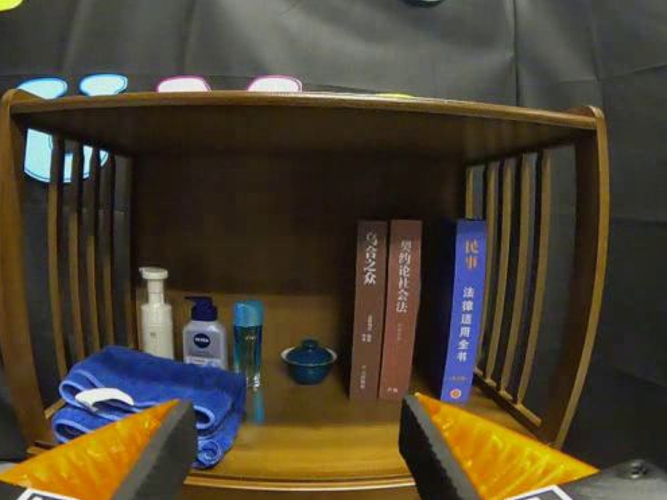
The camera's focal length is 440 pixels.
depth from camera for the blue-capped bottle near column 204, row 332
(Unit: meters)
0.577 m
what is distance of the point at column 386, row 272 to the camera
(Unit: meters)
0.528 m
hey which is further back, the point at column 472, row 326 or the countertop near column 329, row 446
the point at column 472, row 326
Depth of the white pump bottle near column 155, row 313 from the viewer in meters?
0.548 m
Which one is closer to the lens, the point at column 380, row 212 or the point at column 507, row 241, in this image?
the point at column 507, row 241
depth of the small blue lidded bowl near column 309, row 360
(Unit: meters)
0.582 m
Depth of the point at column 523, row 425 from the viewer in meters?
0.443 m
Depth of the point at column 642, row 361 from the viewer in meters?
0.750 m
